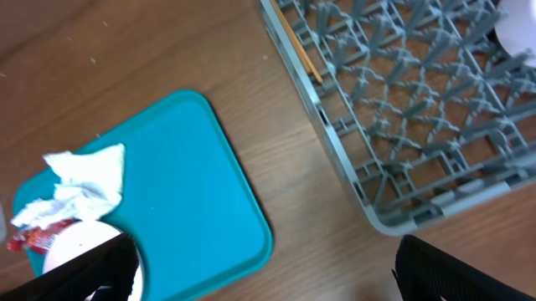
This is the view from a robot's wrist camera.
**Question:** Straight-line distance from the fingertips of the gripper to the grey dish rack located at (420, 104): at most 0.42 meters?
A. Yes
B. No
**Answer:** A

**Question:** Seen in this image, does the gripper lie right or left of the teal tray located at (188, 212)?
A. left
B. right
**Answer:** B

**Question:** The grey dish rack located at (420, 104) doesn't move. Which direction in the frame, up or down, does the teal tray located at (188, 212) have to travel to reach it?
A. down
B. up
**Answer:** B

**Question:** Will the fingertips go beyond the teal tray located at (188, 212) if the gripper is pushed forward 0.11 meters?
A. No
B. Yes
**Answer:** A

